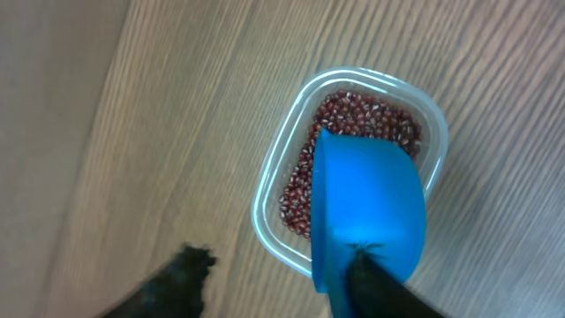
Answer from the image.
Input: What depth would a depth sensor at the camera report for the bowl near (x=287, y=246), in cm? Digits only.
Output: 23.3
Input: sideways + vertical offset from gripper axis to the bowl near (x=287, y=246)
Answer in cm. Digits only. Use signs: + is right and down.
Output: (+0.5, +9.1)
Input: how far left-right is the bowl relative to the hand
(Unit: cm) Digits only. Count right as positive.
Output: +0.5
